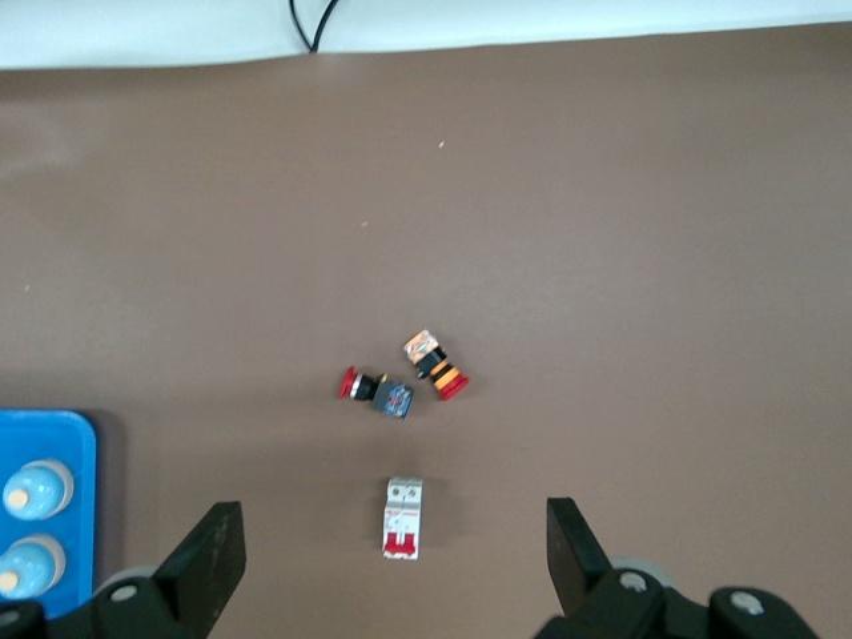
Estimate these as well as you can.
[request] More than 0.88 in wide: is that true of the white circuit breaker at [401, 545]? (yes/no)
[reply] yes
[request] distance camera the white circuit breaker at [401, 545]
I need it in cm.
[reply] It's 51.7 cm away.
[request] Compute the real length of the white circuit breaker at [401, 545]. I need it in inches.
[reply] It comes to about 3.1 in.
